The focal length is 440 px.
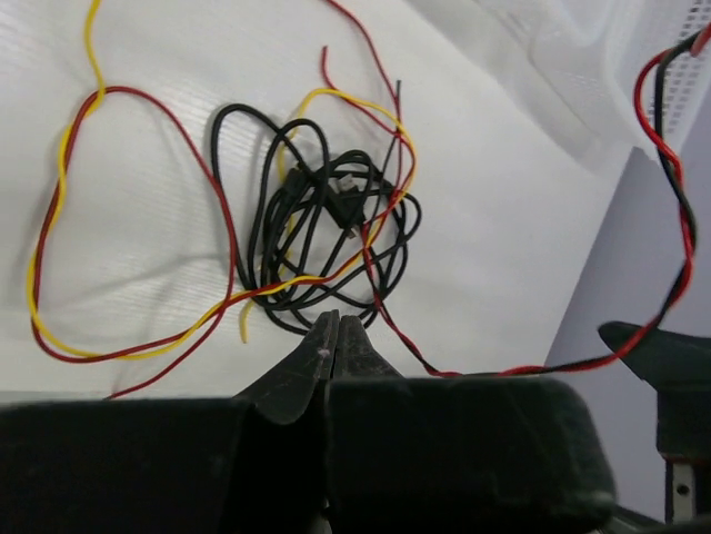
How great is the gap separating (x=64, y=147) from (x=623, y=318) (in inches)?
30.33

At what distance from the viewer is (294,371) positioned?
92mm

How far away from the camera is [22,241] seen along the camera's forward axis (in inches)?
9.59

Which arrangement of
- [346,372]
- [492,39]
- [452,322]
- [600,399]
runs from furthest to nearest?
[600,399] → [452,322] → [492,39] → [346,372]

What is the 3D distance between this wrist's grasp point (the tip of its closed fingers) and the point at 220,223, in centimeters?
19.5

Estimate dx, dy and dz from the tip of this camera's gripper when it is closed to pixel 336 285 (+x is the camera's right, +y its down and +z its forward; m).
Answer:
(-0.014, -0.006, 0.233)

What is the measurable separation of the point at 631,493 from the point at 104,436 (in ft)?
2.702

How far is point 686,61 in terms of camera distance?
550 mm

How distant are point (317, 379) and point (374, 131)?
0.319 meters

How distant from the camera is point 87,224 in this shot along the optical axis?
0.261 metres

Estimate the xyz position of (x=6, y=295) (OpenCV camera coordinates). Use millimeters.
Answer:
(-202, 13, 246)

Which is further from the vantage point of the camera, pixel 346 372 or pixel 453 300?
pixel 453 300

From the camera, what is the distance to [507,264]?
562 mm

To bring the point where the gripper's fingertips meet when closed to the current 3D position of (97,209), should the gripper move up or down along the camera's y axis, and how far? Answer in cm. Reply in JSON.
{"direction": "up", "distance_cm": 5.5}

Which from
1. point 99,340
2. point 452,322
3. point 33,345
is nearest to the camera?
point 33,345

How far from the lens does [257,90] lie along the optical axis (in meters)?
0.300

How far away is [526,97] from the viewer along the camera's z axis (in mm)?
486

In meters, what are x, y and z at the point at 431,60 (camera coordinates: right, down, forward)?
(0.065, -0.190, 0.386)

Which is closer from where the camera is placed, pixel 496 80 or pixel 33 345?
pixel 33 345

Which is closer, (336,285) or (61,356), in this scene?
(61,356)

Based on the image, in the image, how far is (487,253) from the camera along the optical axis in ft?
1.733

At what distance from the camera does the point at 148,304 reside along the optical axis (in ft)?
0.975

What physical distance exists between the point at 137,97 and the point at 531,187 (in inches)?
17.89

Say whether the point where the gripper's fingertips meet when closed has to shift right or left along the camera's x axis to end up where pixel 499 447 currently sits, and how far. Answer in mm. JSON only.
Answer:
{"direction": "right", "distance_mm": 16}

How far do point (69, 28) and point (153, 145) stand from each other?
0.229 ft

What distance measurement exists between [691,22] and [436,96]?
16.31 inches

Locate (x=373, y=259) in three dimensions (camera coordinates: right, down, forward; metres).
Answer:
(0.013, -0.012, 0.388)
